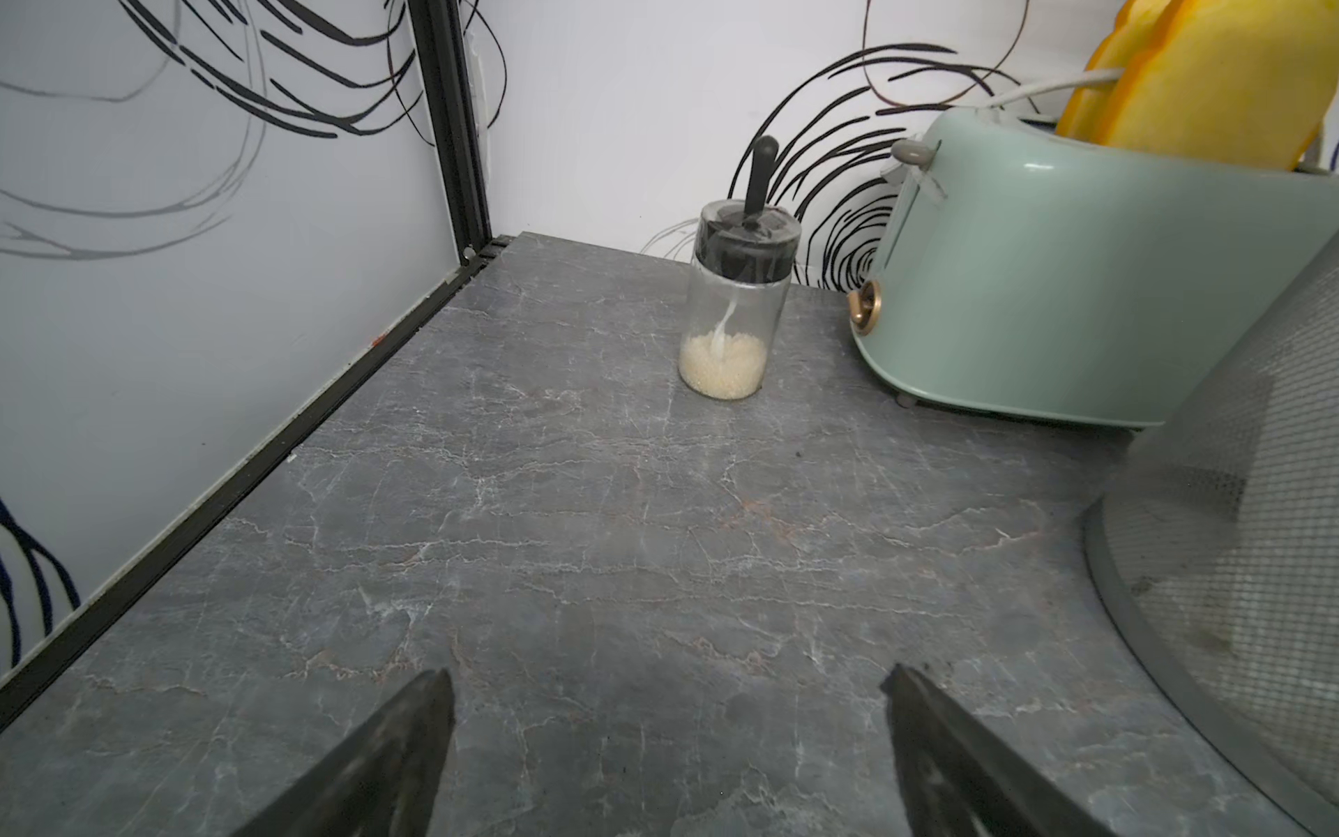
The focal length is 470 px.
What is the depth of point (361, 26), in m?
0.345
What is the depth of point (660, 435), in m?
0.304
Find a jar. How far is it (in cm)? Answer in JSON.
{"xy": [746, 248], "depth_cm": 26.4}
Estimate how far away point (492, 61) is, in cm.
43.7
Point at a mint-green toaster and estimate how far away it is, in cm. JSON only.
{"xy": [1076, 271], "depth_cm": 26.2}
